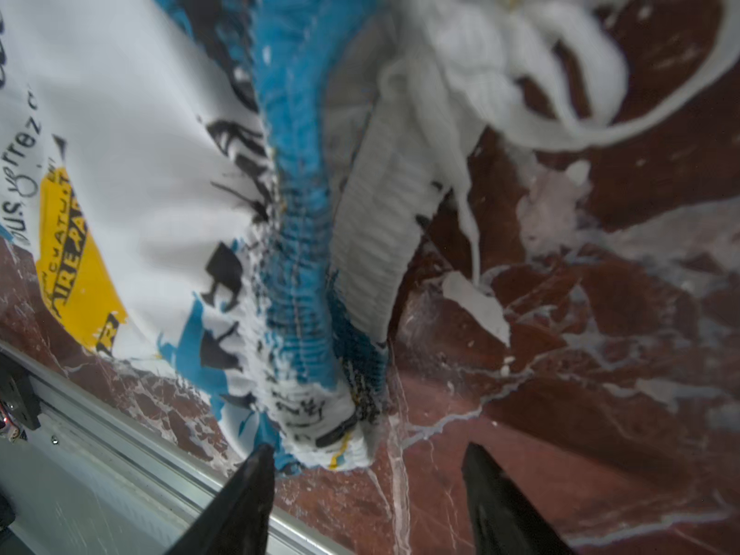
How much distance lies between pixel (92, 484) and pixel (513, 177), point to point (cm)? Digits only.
44.0

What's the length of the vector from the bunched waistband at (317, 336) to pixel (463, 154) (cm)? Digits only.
5.8

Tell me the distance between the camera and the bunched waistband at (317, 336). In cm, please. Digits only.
7.4

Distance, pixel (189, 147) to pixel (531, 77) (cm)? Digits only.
8.3

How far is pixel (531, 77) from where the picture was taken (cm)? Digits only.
7.5

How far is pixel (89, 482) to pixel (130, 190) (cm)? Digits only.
37.9

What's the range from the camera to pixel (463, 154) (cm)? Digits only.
8.3

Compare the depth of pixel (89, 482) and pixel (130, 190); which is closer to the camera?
pixel (130, 190)

